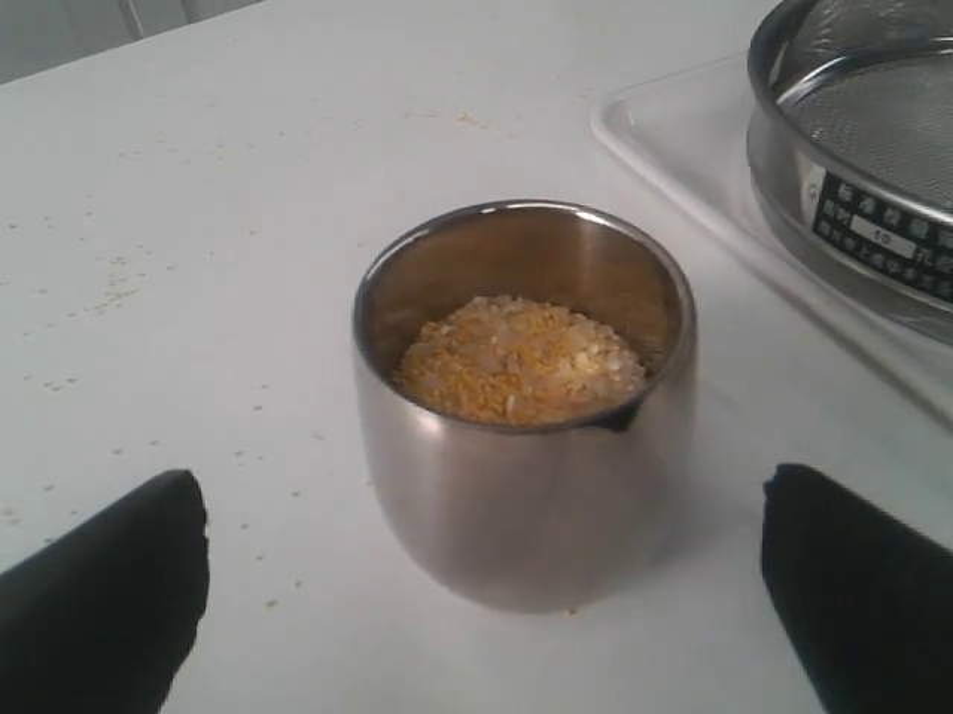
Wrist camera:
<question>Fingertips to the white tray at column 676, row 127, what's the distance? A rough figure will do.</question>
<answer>257 mm</answer>
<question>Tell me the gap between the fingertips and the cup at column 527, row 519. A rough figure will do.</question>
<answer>26 mm</answer>
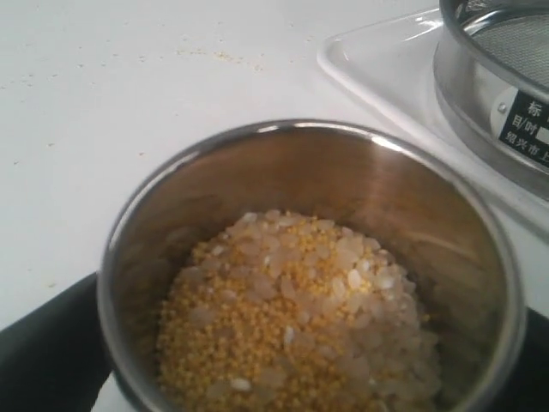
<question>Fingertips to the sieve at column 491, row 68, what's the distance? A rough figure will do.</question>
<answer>127 mm</answer>
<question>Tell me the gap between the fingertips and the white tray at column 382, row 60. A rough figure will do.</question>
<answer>194 mm</answer>
